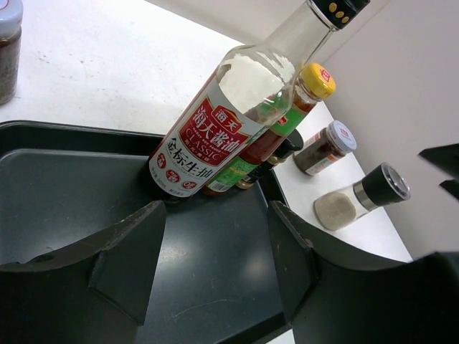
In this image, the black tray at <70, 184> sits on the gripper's left.
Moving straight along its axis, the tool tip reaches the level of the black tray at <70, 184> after 7.6cm.
